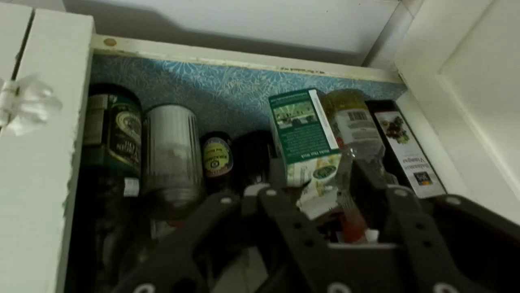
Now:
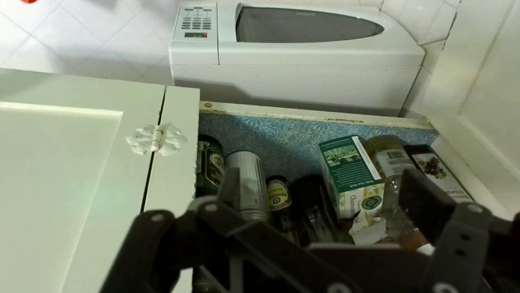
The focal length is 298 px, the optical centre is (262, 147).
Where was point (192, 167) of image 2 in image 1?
[67, 152]
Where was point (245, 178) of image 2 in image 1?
[170, 142]
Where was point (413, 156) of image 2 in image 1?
[376, 115]
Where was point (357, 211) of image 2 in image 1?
[307, 181]
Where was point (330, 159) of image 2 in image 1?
[280, 119]
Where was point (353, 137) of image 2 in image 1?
[311, 91]
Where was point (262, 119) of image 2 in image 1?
[193, 65]
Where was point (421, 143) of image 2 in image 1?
[386, 98]
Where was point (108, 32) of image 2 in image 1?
out of view
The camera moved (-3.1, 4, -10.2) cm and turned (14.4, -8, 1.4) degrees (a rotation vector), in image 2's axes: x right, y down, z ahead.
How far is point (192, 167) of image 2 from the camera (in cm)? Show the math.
Match in image 1: (67, 152)
Lens distortion: small
With the camera's turn undone = (67, 152) rotated by (-14.4, 8, -1.4) degrees = (117, 230)
Parallax in x = 117 - 192 = -75 px
Pixels from centre = 117 - 262 = -145 px
Depth = (focal length × move right - pixels from centre × move ahead) / parallax = (298 × (-3.1) - (-145) × (-10.2)) / (-75) = (-923.8 - 1479) / (-75) = -2402.8 / (-75) = 32.0 cm
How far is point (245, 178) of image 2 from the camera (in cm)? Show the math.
Match in image 1: (170, 142)
Lens distortion: small
With the camera's turn undone = (170, 142) rotated by (-14.4, 8, -1.4) degrees = (213, 219)
Parallax in y = 219 - 178 = 41 px
Pixels from centre = 219 - 147 = 72 px
Depth = (focal length × move down - pixels from centre × move ahead) / parallax = (298 × 4 - 72 × (-10.2)) / 41 = (1192 - (-734.4)) / 41 = 1926.4 / 41 = 47.0 cm
